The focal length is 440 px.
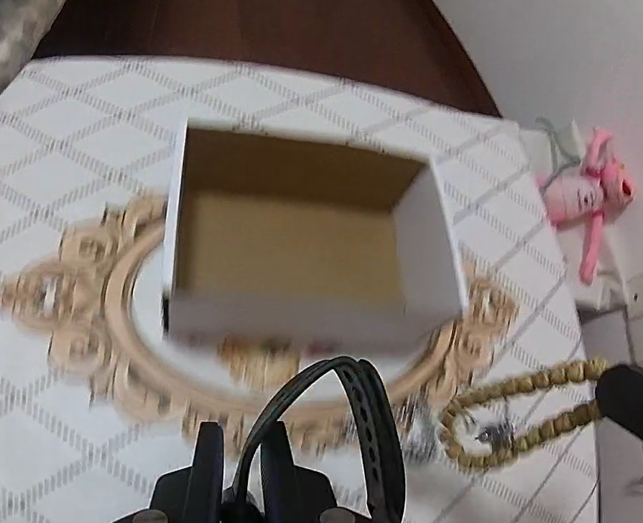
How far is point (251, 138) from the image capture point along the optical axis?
281mm

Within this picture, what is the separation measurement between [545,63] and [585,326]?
2.158ft

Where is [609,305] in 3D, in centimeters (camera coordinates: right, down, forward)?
(63.0, 6.8, 80.5)

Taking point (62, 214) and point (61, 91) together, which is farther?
point (61, 91)

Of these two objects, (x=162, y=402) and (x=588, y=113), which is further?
(x=588, y=113)

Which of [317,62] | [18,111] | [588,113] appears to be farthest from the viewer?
[317,62]

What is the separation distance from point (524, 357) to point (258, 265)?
240 mm

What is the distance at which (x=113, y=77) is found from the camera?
1.152 ft

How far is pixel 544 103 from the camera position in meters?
1.006

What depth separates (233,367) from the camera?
0.270m

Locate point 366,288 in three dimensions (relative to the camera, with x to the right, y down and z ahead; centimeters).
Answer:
(3.3, 1.9, 32.4)

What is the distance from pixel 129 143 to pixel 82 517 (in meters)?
0.277

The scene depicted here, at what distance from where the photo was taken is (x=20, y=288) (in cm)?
24.4

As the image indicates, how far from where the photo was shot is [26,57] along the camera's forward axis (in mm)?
389

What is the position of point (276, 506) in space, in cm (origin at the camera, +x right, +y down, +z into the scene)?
(-0.8, 5.5, 8.8)

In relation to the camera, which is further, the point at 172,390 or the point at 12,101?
the point at 12,101

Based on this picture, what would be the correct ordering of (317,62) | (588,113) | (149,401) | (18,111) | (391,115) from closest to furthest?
(149,401)
(18,111)
(391,115)
(588,113)
(317,62)

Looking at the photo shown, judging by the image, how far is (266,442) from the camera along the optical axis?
0.114 meters

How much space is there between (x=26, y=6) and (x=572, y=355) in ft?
2.324

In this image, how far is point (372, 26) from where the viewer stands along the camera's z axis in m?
1.362

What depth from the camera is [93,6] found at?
3.408ft

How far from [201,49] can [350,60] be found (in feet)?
1.406
